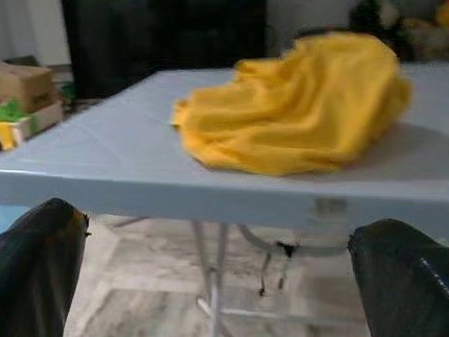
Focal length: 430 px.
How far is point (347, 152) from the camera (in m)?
0.407
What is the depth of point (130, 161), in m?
0.488
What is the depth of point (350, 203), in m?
0.392
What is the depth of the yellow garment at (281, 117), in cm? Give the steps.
True size: about 22.4 cm
Opposite edges: (190, 152), (397, 74)
Size in pixels = sqrt((397 - 190)^2 + (152 - 74)^2) = 221 px
Depth = focal length * true size / size in pixels = 430 * 22.4 / 221 = 43.6 cm
